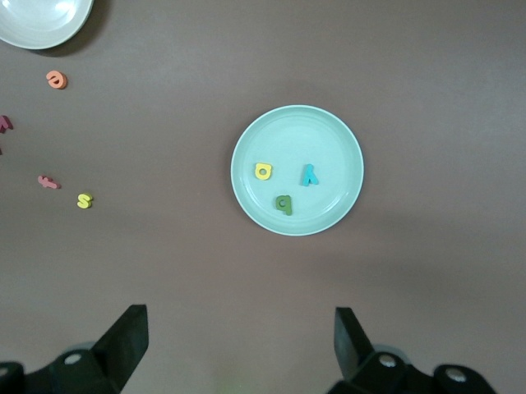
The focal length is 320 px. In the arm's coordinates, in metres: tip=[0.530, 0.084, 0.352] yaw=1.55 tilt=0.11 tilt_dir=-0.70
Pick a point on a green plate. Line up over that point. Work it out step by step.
Green plate: at (329, 139)
Going straight down, the gripper lands at: (271, 191)
Gap right in the image ~ 0.088 m
Gap up in the image ~ 0.080 m
Image right, in the arm's axes = (cos(yaw), sin(yaw)) = (cos(1.55), sin(1.55)) = (0.021, 1.000)
Image up, in the arm's axes = (-sin(yaw), cos(yaw)) = (-1.000, 0.021)
Move = gap right * image right + gap up * image up = 0.088 * (0.021, 1.000) + 0.080 * (-1.000, 0.021) = (-0.078, 0.090) m
New position = tip + move = (0.530, 0.084) + (-0.078, 0.090) = (0.452, 0.174) m
Distance to move = sqrt((-0.078)**2 + 0.090**2) = 0.119 m
Lined up already (within 0.02 m)? 0.119 >= 0.02, so no
